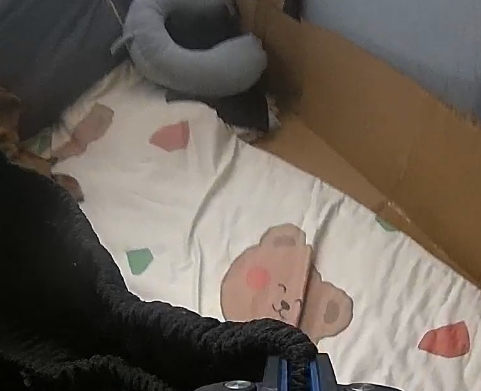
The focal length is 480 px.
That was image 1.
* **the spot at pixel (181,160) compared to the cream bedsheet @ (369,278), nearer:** the cream bedsheet @ (369,278)
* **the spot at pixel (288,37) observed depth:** 0.896 meters
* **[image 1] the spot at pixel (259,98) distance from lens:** 0.940 meters
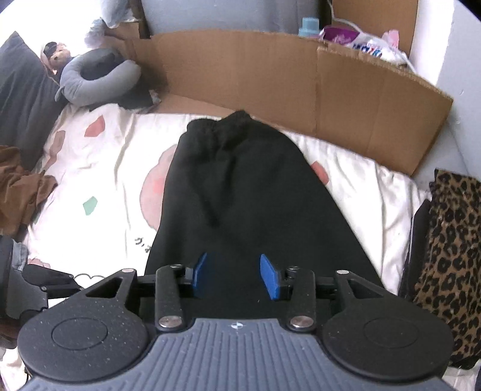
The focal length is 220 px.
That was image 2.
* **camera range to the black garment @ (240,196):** 0.349 meters
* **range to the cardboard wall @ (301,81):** 0.353 meters
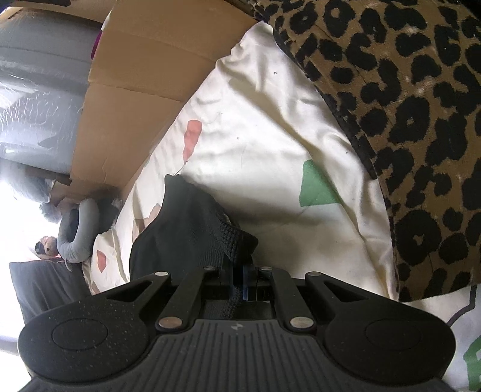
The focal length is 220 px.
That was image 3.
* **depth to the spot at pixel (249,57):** 0.237 meters
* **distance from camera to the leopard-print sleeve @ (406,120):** 0.087 meters
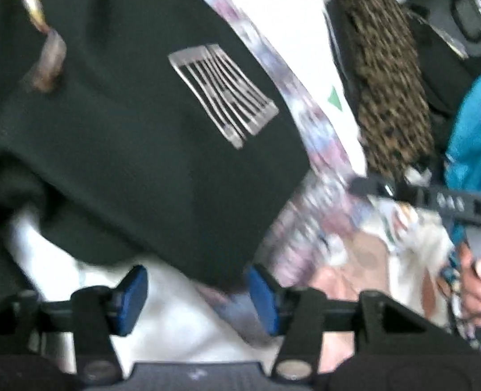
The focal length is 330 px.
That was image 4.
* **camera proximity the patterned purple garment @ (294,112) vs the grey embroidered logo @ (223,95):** the grey embroidered logo
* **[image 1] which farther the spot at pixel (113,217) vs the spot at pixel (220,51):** the spot at pixel (220,51)
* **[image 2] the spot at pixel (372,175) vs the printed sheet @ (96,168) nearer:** the spot at pixel (372,175)
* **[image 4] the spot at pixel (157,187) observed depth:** 0.176 meters
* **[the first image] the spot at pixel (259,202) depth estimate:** 0.767 meters
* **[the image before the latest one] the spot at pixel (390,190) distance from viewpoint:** 0.107 meters
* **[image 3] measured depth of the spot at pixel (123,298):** 0.070 meters
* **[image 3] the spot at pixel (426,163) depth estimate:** 0.086 meters
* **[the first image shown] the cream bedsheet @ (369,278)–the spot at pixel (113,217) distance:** 0.408 meters
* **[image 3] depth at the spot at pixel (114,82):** 0.310 meters
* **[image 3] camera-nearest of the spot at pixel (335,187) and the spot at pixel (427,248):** the spot at pixel (427,248)
